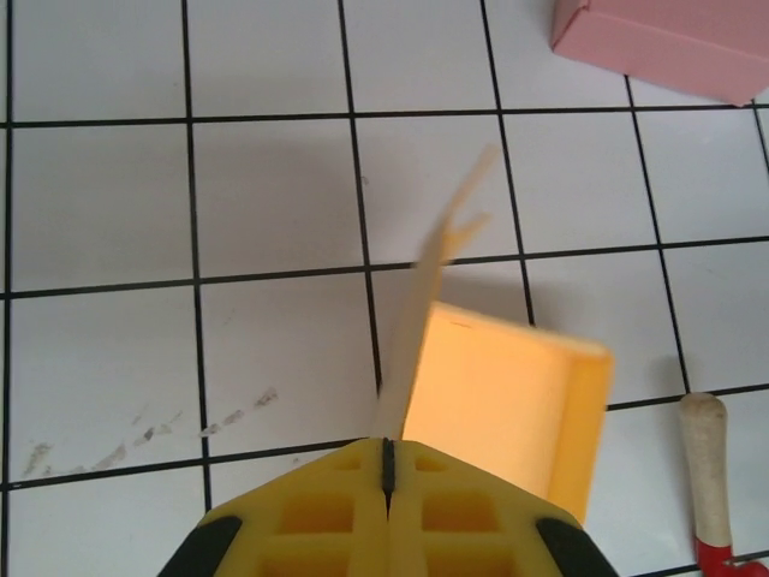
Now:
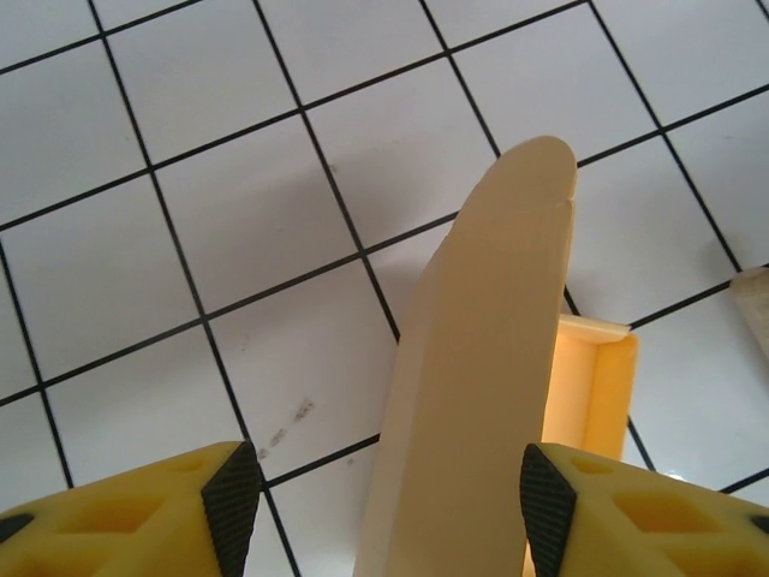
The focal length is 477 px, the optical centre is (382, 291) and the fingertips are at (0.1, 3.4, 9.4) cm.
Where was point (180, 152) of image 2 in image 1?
[224, 114]
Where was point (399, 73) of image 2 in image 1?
[451, 115]
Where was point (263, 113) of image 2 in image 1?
[315, 105]
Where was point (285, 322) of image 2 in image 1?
[274, 310]
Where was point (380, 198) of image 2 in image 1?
[398, 222]
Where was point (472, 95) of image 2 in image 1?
[509, 158]
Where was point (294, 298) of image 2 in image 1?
[290, 290]
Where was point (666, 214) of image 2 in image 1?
[642, 320]
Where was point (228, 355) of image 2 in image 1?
[210, 324]
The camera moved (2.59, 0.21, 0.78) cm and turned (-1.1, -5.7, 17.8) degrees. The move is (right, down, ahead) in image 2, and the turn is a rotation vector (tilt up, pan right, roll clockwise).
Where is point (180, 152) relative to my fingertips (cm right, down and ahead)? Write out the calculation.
Match in image 1: (224, 114)
Lens distortion: small
Without the rotation = (224, 114) rotated by (1.1, 5.7, -17.8) degrees = (228, 158)
Parallax in x = 228 - 180 = 48 px
Pixels from centre = 228 - 382 = -154 px
Depth = (focal length · move right - pixels from centre · move ahead) / parallax = (477 · 2.59 - (-154) · 0.78) / 48 = (1235.43 - (-120.12)) / 48 = 1355.55 / 48 = 28.2 cm
Right of the camera = (x - centre x) · depth / focal length = (180 - 382) · 28.2 / 477 = -11.9 cm
Down from the camera = (y - centre y) · depth / focal length = (152 - 291) · 28.2 / 477 = -8.2 cm
From the fingertips = (right, down, depth) - fingertips = (-11.9, -8.2, 28.2) - (0.1, 3.4, 9.4) = (-12.0, -11.6, 18.8) cm
Between the fingers? no
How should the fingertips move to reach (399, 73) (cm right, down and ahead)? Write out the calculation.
Match in image 1: (451, 115)
Lens distortion: small
Without the rotation = (451, 115) rotated by (1.1, 5.7, -17.8) degrees = (440, 82)
Parallax in x = 440 - 399 = 41 px
Pixels from centre = 440 - 382 = 58 px
Depth = (focal length · move right - pixels from centre · move ahead) / parallax = (477 · 2.59 - 58 · 0.78) / 41 = (1235.43 - 45.24) / 41 = 1190.19 / 41 = 29.0 cm
Right of the camera = (x - centre x) · depth / focal length = (399 - 382) · 29.0 / 477 = 1.0 cm
Down from the camera = (y - centre y) · depth / focal length = (73 - 291) · 29.0 / 477 = -13.3 cm
From the fingertips = (right, down, depth) - fingertips = (1.0, -13.3, 29.0) - (0.1, 3.4, 9.4) = (0.9, -16.7, 19.6) cm
Between the fingers? no
